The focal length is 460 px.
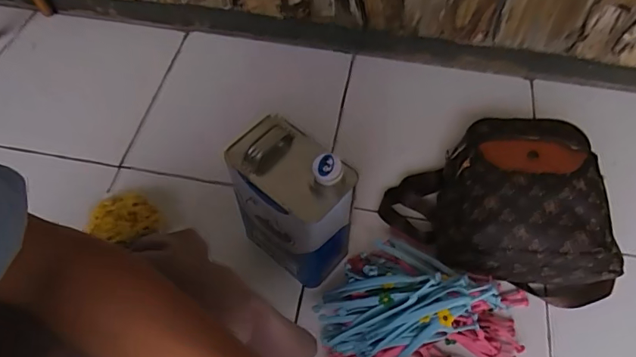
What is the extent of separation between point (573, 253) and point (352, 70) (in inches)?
23.80

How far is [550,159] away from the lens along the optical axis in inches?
28.09

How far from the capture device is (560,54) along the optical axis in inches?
38.05

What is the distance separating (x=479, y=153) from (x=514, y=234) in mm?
146

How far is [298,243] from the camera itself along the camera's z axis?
656 millimetres

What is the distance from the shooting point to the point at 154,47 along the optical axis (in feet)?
3.615

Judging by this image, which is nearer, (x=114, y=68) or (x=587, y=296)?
(x=587, y=296)

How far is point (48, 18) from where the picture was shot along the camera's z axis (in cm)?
107.3

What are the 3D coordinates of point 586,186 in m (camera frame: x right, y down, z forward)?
(0.393, 0.012, 0.680)

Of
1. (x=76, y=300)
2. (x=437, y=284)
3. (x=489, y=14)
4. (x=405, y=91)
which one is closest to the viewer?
(x=76, y=300)

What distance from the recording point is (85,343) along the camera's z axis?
0.298 meters

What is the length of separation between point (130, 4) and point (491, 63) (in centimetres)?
80.2

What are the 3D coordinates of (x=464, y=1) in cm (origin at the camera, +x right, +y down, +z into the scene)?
(28.5, -34.6, 90.3)

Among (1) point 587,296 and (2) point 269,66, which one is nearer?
(1) point 587,296

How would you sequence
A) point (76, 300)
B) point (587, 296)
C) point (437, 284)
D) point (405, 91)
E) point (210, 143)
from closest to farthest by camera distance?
point (76, 300) < point (437, 284) < point (587, 296) < point (405, 91) < point (210, 143)

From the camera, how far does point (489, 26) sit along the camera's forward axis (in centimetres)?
93.5

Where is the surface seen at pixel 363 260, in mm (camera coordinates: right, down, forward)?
(74, 134, 758)

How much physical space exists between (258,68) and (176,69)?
20.4 centimetres

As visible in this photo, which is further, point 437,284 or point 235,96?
point 235,96

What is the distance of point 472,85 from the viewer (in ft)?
3.293

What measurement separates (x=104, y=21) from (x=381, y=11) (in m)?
0.636

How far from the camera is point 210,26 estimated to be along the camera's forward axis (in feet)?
3.429

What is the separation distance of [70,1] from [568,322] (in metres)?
1.186
